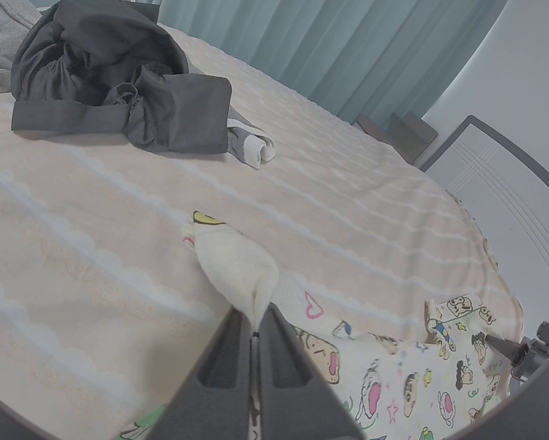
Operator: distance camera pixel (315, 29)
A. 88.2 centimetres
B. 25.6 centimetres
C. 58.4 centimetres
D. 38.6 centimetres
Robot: A
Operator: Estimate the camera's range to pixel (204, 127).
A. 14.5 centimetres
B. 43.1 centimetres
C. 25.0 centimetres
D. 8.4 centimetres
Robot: C
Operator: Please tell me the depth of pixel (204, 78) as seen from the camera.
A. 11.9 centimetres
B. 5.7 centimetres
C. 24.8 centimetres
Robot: C
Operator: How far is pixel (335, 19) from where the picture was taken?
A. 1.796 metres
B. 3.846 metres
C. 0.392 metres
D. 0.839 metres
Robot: D
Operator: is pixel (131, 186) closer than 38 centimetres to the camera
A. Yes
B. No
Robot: A
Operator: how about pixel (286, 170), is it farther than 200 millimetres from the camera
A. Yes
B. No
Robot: A
